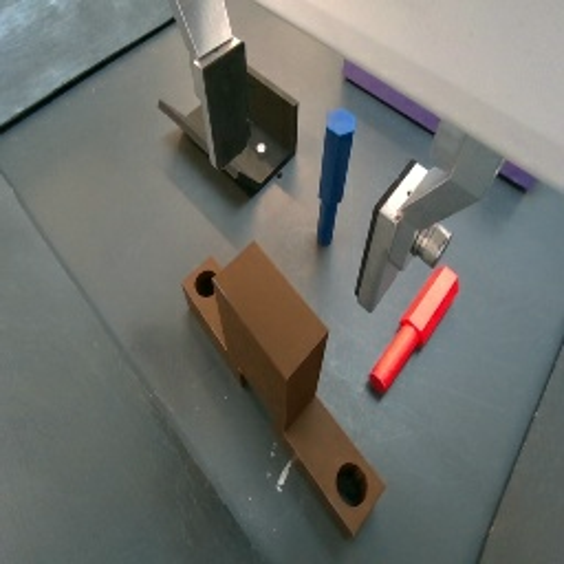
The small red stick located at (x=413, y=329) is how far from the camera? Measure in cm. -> approximately 26.6 cm
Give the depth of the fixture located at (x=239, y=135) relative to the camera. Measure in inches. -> approximately 6.6 in
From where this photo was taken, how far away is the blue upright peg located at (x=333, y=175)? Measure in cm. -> approximately 26.1 cm
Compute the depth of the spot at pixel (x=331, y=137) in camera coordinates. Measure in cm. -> approximately 24.3 cm
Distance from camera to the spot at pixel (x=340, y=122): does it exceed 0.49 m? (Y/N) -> N
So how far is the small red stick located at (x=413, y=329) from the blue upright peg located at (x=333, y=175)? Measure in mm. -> approximately 109 mm
